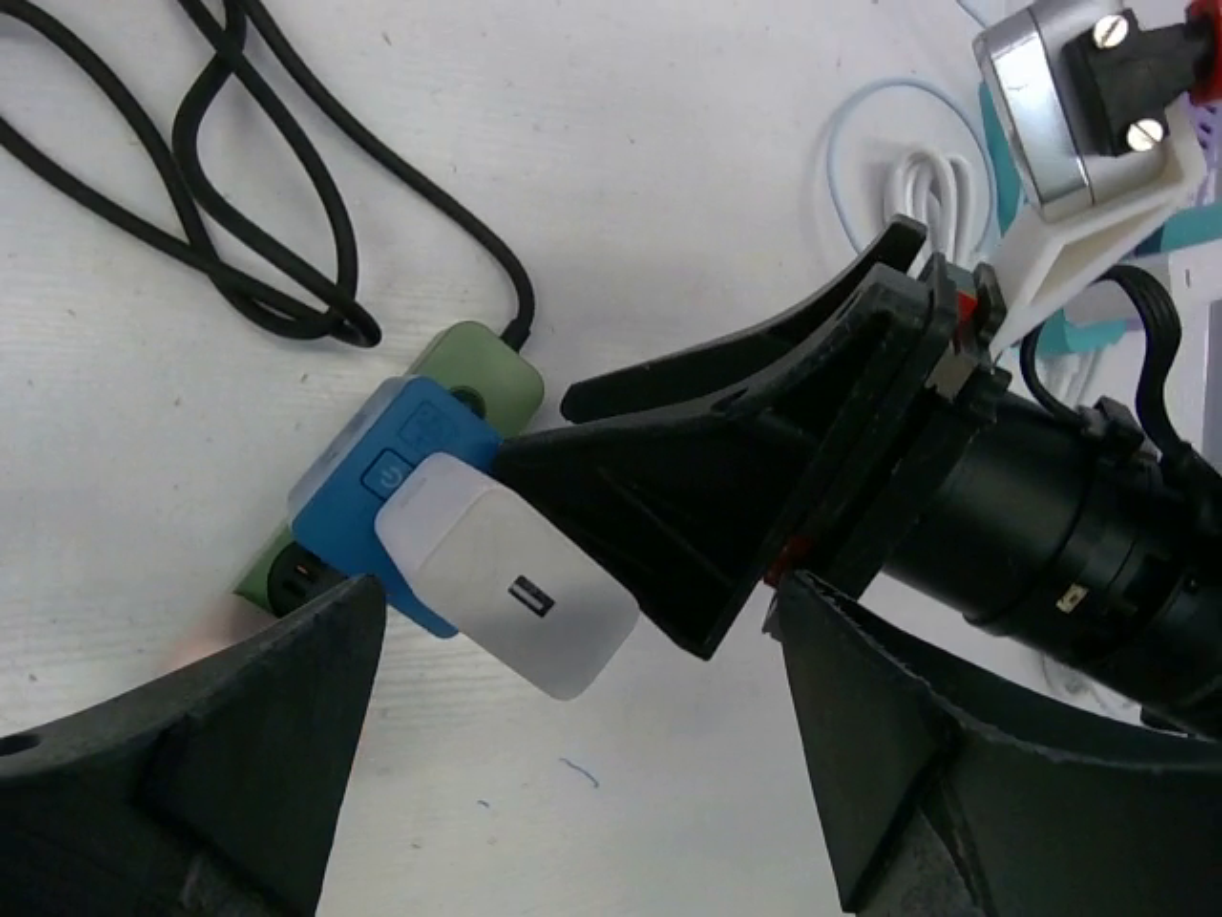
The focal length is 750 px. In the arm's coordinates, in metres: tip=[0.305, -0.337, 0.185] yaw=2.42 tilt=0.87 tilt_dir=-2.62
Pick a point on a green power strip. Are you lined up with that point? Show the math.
Green power strip: pixel (468, 362)
Where the gripper would land if it went straight down: (445, 510)
Offset right in the image ≈ 0.004 m
Offset up in the image ≈ 0.058 m
Image right, in the arm's axes = (cos(yaw), sin(yaw)) = (cos(2.42), sin(2.42)) = (-0.751, 0.661)
Image up, in the arm's axes = (-sin(yaw), cos(yaw)) = (-0.661, -0.751)
Move = offset right × image right + offset up × image up = 0.004 × (-0.751, 0.661) + 0.058 × (-0.661, -0.751) = (-0.041, -0.041) m
Goal = tip + move = (0.305, -0.337) + (-0.041, -0.041) = (0.264, -0.378) m
Length of the move = √((-0.041)² + (-0.041)²) = 0.058 m
Lined up (within 0.02 m)? 0.058 ≥ 0.02, so no
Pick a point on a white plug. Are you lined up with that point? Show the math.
White plug: pixel (472, 549)
Where the gripper would land if it went straight down: (445, 510)
Offset right in the image ≈ -0.018 m, ignoring height (the point only appears right of the landing spot because of the viewpoint)
Offset up in the image ≈ 0.005 m, ignoring height (the point only appears below the landing spot because of the viewpoint)
Image right, in the arm's axes = (cos(yaw), sin(yaw)) = (cos(2.42), sin(2.42)) = (-0.751, 0.661)
Image up, in the arm's axes = (-sin(yaw), cos(yaw)) = (-0.661, -0.751)
Move = offset right × image right + offset up × image up = -0.018 × (-0.751, 0.661) + 0.005 × (-0.661, -0.751) = (0.010, -0.016) m
Goal = tip + move = (0.305, -0.337) + (0.010, -0.016) = (0.315, -0.353) m
Length of the move = √(0.010² + (-0.016)²) = 0.019 m
Lined up (within 0.02 m)? 0.019 < 0.02, so yes
